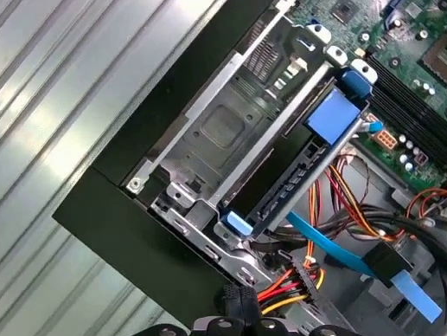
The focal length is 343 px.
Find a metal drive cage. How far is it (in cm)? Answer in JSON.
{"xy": [225, 131], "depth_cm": 35.2}
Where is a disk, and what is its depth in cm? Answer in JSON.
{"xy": [290, 185], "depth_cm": 20.5}
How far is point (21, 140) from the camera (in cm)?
35.3
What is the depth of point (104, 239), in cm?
18.2
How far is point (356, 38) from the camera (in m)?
0.335
